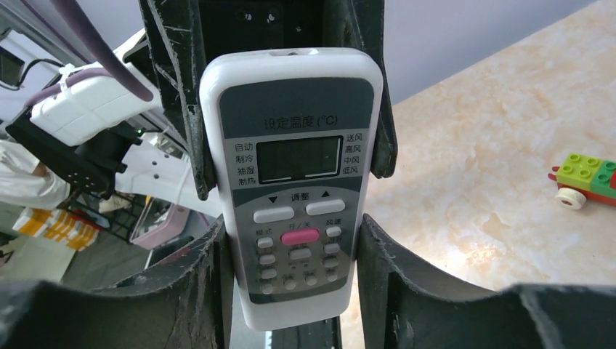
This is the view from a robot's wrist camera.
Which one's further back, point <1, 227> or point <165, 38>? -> Point <1, 227>.
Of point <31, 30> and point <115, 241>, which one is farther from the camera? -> Point <115, 241>.
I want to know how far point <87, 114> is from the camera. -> 12.6 inches.
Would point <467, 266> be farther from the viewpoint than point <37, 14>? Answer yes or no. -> No.
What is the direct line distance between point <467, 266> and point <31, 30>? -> 32.4 inches.
